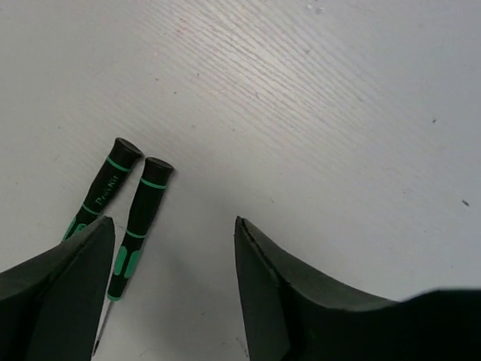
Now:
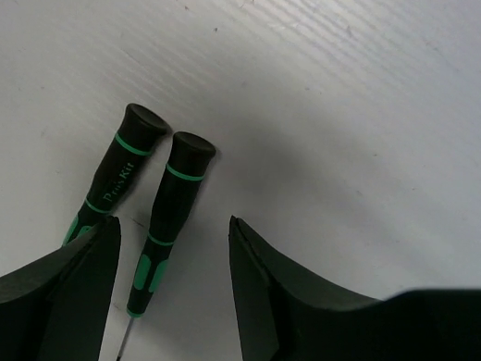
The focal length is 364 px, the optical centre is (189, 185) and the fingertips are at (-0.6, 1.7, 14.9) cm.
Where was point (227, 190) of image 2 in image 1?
[182, 198]
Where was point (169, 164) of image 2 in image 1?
[143, 177]
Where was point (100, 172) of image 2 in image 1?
[94, 183]
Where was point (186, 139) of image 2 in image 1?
[154, 160]
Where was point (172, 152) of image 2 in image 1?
[144, 170]
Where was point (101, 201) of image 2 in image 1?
[93, 204]
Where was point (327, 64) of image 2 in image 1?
[245, 115]
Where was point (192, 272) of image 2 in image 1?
[158, 262]
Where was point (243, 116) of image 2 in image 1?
[192, 147]
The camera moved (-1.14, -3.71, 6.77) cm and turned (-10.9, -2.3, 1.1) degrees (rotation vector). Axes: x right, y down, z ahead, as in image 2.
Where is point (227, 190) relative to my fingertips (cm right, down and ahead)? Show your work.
Same point in image 1: (182, 198)
Lens distortion: small
Corrected for the turn = (182, 198) rotated by (10.9, 2.3, -1.1) degrees = (196, 128)
Disparity in y = 128 − 190 = -62 px
Pixels from centre = 128 − 185 = -57 px
Depth = (focal length × move down − pixels from centre × move ahead) / disparity = (364 × (-3.71) − (-57) × 6.77) / (-62) = (-1350.44 − (-385.89)) / (-62) = -964.55 / (-62) = 15.6 cm
Right of the camera = (x − centre x) × depth / focal length = (227 − 189) × 15.6 / 364 = 1.6 cm
Down from the camera = (y − centre y) × depth / focal length = (190 − 185) × 15.6 / 364 = 0.2 cm
Offset = (right, down, depth) − fingertips = (1.6, 0.2, 15.6) − (-0.6, 1.7, 14.9) = (2.2, -1.5, 0.7) cm
Between the fingers? maybe
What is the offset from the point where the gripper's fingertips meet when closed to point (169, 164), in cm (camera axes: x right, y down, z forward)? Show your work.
Same point in image 1: (143, 177)
Lens distortion: small
Corrected for the turn = (143, 177) rotated by (10.9, 2.3, -1.1) degrees = (156, 108)
Disparity in y = 108 − 164 = -56 px
Pixels from centre = 108 − 185 = -77 px
Depth = (focal length × move down − pixels from centre × move ahead) / disparity = (364 × (-3.71) − (-77) × 6.77) / (-56) = (-1350.44 − (-521.29)) / (-56) = -829.15 / (-56) = 14.8 cm
Right of the camera = (x − centre x) × depth / focal length = (169 − 189) × 14.8 / 364 = -0.8 cm
Down from the camera = (y − centre y) × depth / focal length = (164 − 185) × 14.8 / 364 = -0.9 cm
Offset = (right, down, depth) − fingertips = (-0.8, -0.9, 14.8) − (-0.6, 1.7, 14.9) = (-0.2, -2.6, -0.1) cm
Between the fingers? no
